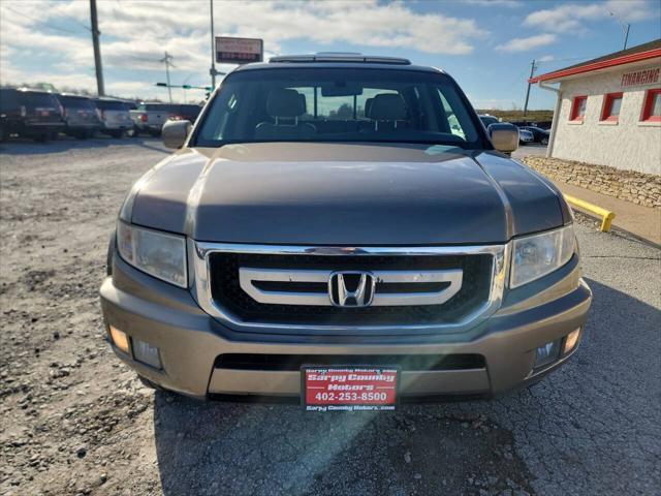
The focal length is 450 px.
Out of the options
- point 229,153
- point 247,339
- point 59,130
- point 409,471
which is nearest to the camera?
point 247,339

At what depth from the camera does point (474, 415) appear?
2348 millimetres

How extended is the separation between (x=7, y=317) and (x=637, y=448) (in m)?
4.09

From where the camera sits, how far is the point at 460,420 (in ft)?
7.61

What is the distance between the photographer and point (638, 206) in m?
8.24

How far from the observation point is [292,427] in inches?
89.5

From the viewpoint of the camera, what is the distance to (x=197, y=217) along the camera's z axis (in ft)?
5.54

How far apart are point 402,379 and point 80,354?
2.22 m

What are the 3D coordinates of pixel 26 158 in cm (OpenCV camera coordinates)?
(-862, -253, 1266)

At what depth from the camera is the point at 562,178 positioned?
11.6m

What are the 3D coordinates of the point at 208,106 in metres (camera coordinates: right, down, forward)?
(-0.82, -0.94, 2.99)

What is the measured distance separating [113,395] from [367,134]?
210 centimetres

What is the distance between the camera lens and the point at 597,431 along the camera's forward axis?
228cm

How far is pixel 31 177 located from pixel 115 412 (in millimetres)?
9341

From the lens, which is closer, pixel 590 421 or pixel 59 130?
pixel 590 421

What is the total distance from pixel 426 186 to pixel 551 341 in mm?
819

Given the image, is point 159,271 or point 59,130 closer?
point 159,271

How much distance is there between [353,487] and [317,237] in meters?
1.12

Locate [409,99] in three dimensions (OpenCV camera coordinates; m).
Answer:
(0.59, -1.11, 3.34)

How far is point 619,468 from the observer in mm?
2037

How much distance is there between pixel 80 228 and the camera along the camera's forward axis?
5.77 m

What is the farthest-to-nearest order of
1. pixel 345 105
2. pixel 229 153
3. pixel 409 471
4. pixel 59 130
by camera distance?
1. pixel 59 130
2. pixel 345 105
3. pixel 229 153
4. pixel 409 471

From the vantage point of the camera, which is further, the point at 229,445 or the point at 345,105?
the point at 345,105
